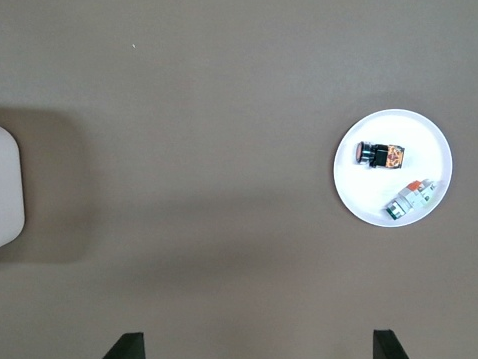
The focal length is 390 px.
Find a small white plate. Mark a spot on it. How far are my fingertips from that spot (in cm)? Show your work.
Where the fingertips would meet: at (258, 338), depth ≈ 16.4 cm
Small white plate: at (367, 188), depth ≈ 62.4 cm
Ahead = object depth - fingertip depth = 62.4 - 16.4 = 46.0 cm
Right of the fingertips ≈ 14.5 cm
Down from the fingertips ≈ -7.4 cm
Distance = sqrt(ahead^2 + right^2 + down^2) = sqrt(46.0^2 + 14.5^2 + (-7.4)^2) = 48.8 cm
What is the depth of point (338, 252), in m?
0.646
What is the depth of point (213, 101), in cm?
60.7
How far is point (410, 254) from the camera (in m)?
0.645
